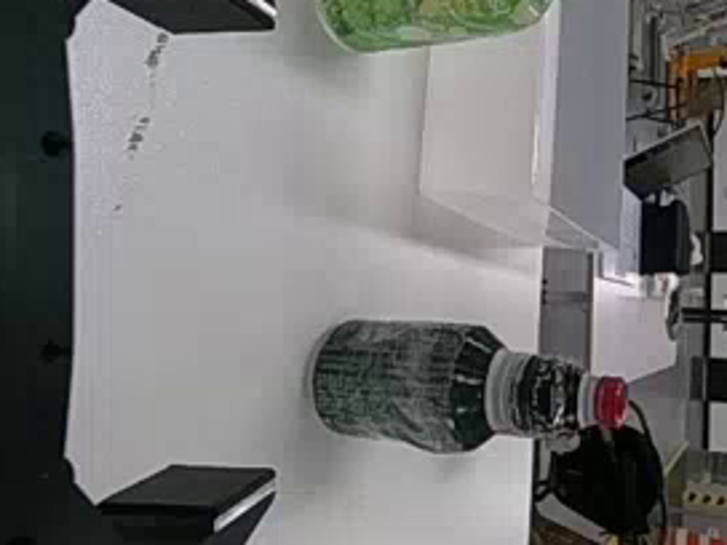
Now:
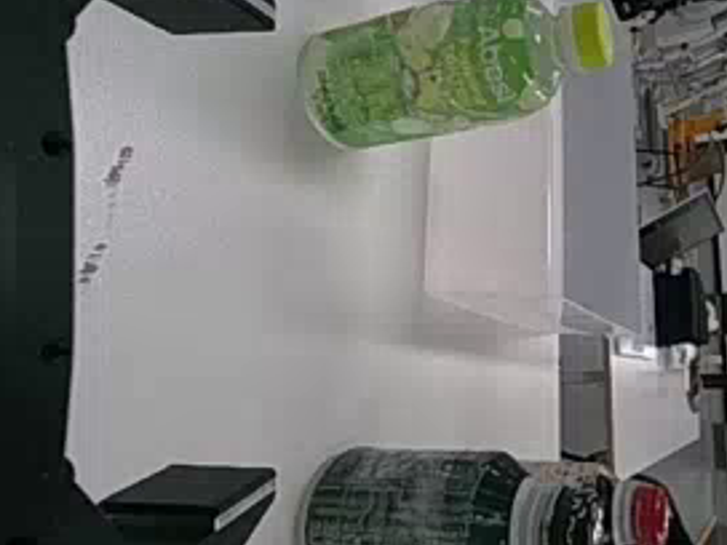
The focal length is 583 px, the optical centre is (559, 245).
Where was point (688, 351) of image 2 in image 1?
[670, 281]
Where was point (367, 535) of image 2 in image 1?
[366, 386]
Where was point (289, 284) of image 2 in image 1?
[301, 171]
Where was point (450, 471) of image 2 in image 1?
[437, 338]
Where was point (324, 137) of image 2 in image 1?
[333, 40]
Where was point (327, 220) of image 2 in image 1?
[334, 117]
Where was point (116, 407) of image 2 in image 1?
[161, 257]
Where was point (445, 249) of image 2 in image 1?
[439, 154]
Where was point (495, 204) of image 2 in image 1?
[488, 114]
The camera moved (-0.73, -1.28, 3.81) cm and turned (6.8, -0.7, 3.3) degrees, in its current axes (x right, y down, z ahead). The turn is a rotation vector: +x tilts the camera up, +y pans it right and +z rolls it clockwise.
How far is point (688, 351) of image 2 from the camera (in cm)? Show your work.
In image 1: (670, 281)
Lens distortion: small
Without the rotation = (670, 281) rotated by (-6.8, 0.7, -3.3) degrees = (683, 345)
Disparity in y = 345 − 351 = -6 px, too small to triangulate
Depth ≈ 191.6 cm
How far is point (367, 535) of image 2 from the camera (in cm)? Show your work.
In image 1: (366, 386)
Lens distortion: small
Without the rotation = (366, 386) rotated by (-6.8, 0.7, -3.3) degrees = (377, 472)
Disparity in y = 472 − 535 = -63 px
Pixels from centre = 472 − 245 = 227 px
Depth = (focal length × move down − pixels from centre × move ahead) / disparity = (583 × (-1.28) − 227 × 3.81) / (-63) = (-746.24 − 864.87) / (-63) = -1611.11 / (-63) = 25.6 cm
